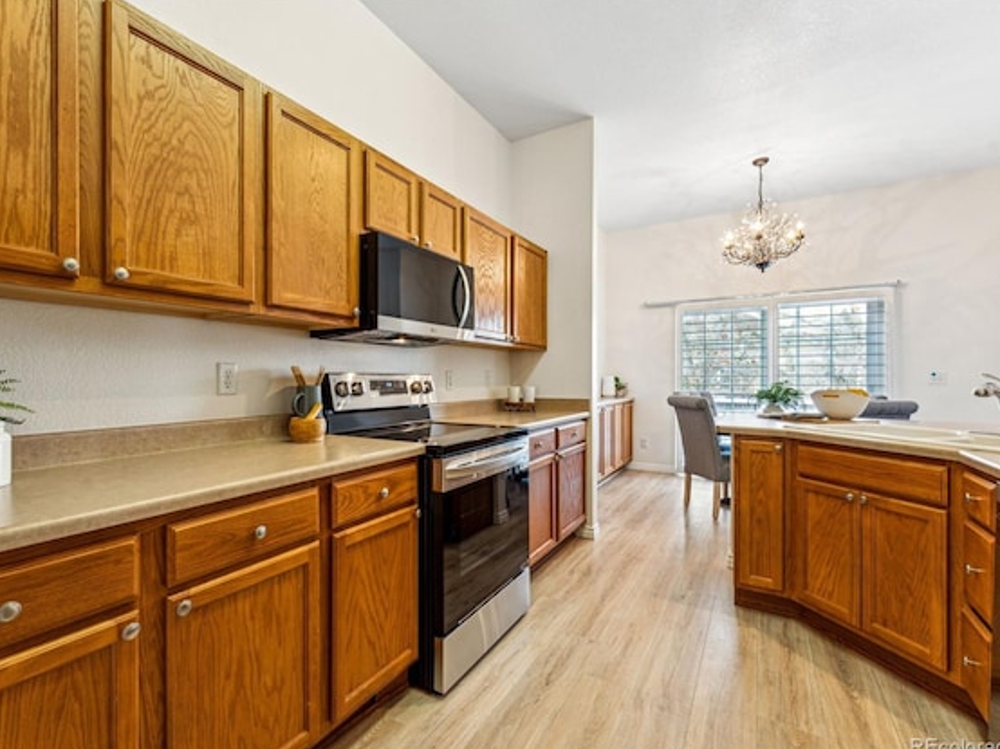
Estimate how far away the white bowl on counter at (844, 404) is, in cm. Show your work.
Endpoints: (811, 400), (870, 400)
Actual size ≈ 29.4 cm
Size in pixels = 870 - 811 = 59 px
Focal length ≈ 470 px
Distance from the camera = focal length · actual size / size in pixels = 470 · 29.4 / 59 = 234.2 cm
